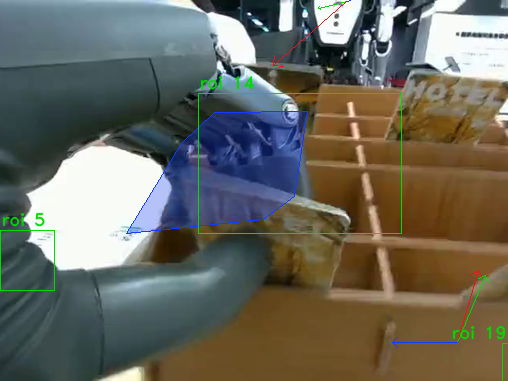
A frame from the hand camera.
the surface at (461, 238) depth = 17.7cm
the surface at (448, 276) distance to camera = 14.2cm
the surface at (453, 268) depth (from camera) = 14.0cm
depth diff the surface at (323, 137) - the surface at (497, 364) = 6.8cm
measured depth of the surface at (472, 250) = 13.6cm
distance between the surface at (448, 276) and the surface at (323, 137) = 9.2cm
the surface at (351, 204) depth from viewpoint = 18.1cm
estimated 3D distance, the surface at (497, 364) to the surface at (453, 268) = 3.7cm
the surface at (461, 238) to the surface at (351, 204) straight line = 6.1cm
